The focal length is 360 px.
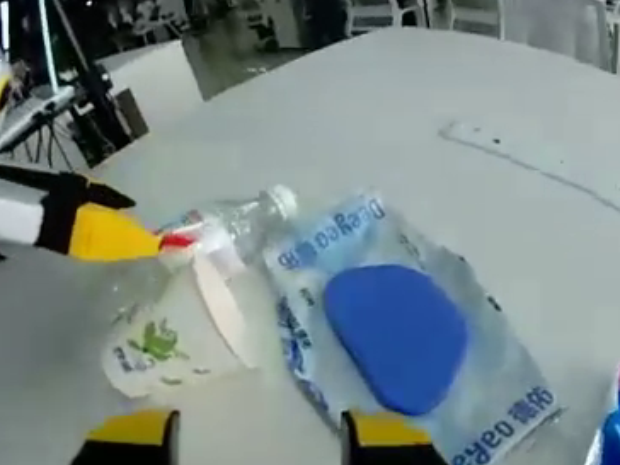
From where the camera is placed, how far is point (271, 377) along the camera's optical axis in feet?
0.68

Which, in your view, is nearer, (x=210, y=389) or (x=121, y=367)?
(x=121, y=367)

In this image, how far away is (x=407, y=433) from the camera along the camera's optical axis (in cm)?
8.9

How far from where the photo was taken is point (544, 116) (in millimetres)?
402

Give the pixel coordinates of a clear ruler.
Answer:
(566, 177)

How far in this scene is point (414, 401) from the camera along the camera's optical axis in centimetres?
17.1

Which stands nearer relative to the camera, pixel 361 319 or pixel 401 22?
pixel 361 319

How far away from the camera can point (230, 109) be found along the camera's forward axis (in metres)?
0.57

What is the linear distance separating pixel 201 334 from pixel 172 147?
1.321 ft

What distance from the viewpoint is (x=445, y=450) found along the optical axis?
0.15m

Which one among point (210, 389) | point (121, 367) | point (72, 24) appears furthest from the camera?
point (72, 24)

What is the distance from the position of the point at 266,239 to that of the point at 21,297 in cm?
30.0

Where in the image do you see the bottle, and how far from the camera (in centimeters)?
(227, 229), 24.6 centimeters

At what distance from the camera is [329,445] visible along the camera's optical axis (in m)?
0.17

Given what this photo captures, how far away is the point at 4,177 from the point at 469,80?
2.034 ft

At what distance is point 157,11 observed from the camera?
4.21 meters

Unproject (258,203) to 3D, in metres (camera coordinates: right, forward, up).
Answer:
(-0.040, 0.275, 0.023)

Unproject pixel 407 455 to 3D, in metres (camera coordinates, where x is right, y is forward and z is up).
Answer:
(0.028, 0.078, -0.057)

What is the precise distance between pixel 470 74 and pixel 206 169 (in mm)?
474
